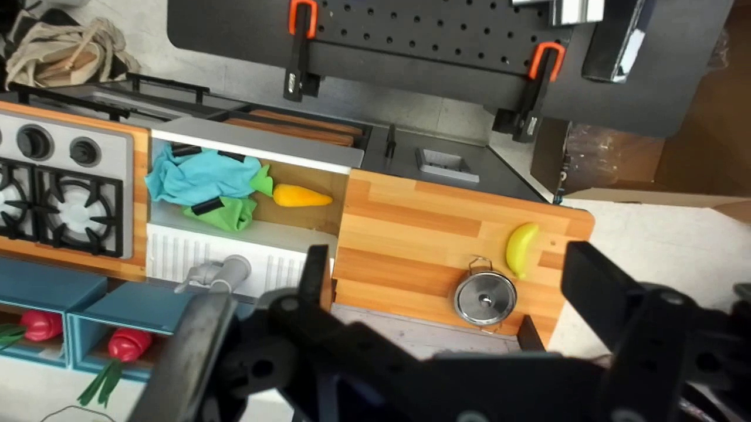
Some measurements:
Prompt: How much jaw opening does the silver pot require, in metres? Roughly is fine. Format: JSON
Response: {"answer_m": 0.10}

